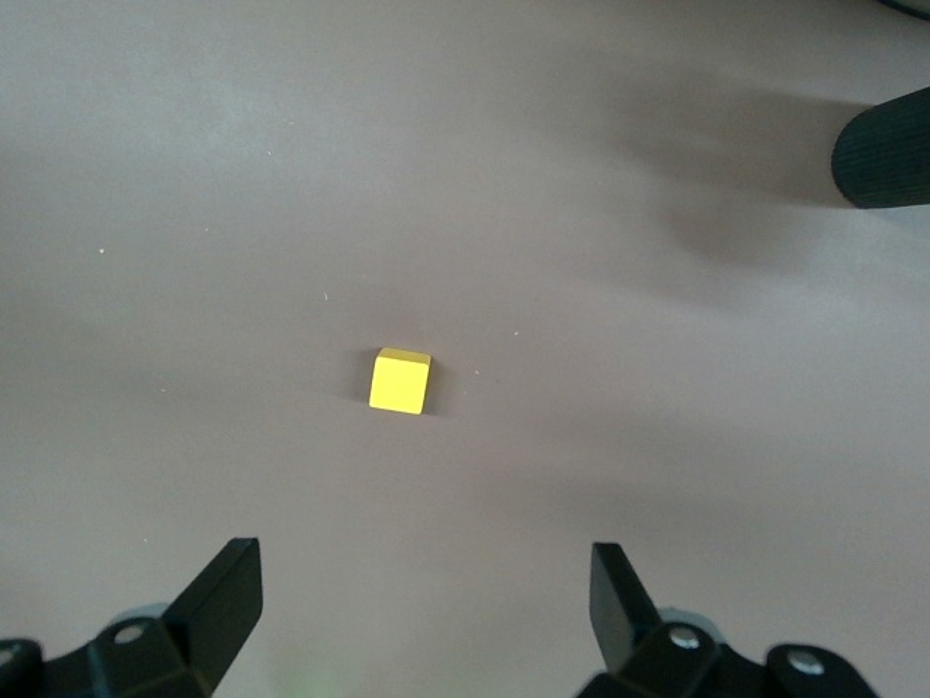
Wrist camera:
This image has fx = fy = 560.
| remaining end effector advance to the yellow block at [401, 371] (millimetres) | 365 |
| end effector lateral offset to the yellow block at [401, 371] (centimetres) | 5 left |
